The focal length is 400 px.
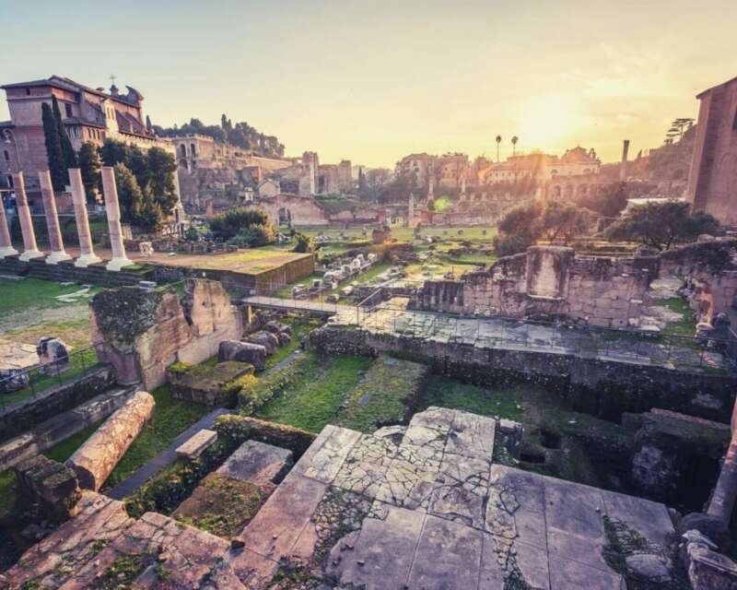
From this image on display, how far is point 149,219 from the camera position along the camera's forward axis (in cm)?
2984

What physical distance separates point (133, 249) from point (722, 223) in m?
43.2

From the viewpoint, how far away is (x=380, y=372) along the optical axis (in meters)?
9.77

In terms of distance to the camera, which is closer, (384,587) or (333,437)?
(384,587)

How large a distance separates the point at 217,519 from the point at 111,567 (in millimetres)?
1218

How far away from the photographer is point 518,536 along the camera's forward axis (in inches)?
187

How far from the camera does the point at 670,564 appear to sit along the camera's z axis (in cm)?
443

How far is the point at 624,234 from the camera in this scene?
24.3 metres

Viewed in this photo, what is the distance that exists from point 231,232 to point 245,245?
116 inches

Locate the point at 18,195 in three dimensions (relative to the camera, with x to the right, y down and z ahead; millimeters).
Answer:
(-20253, -5737, 23375)

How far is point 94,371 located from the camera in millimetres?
9289

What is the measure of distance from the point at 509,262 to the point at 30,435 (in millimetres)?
12508

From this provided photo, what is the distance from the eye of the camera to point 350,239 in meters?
36.1

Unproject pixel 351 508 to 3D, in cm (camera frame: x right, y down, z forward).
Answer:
(-22, 274, 519)

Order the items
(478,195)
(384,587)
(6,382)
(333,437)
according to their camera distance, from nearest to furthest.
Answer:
1. (384,587)
2. (333,437)
3. (6,382)
4. (478,195)

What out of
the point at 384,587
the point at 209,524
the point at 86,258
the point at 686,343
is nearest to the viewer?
the point at 384,587

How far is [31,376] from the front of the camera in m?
9.09

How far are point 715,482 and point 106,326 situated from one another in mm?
12548

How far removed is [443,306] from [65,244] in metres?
27.1

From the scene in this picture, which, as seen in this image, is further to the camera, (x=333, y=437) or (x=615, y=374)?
(x=615, y=374)

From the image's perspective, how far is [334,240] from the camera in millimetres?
36312

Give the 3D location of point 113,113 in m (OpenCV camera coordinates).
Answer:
(-27.95, -19.87, 44.28)
